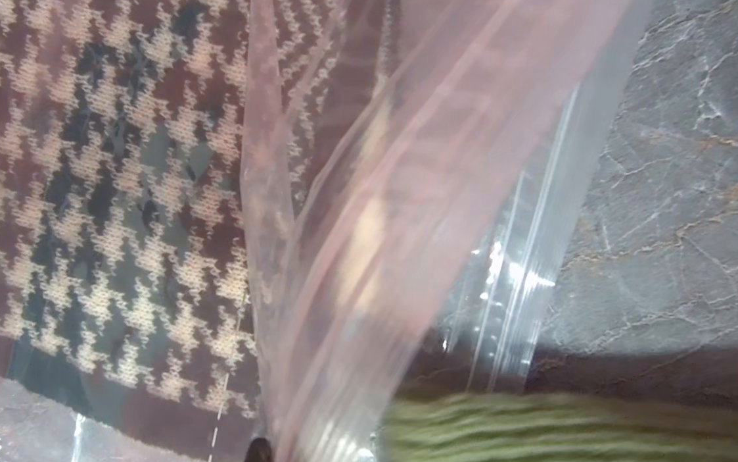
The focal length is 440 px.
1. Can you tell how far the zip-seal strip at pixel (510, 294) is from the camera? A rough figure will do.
The z-distance from the camera to the zip-seal strip at pixel (510, 294) is 195 mm.
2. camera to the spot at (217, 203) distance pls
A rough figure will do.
The distance from the camera to the spot at (217, 203) comes out to 167 mm.
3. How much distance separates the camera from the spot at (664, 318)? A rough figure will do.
The spot at (664, 318) appears at a camera distance of 200 mm.
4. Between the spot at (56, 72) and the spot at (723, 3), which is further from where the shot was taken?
Between the spot at (56, 72) and the spot at (723, 3), the one that lies farther from the camera is the spot at (723, 3).
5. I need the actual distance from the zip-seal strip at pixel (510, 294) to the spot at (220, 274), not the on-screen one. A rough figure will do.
From the zip-seal strip at pixel (510, 294) to the spot at (220, 274) it is 117 mm.
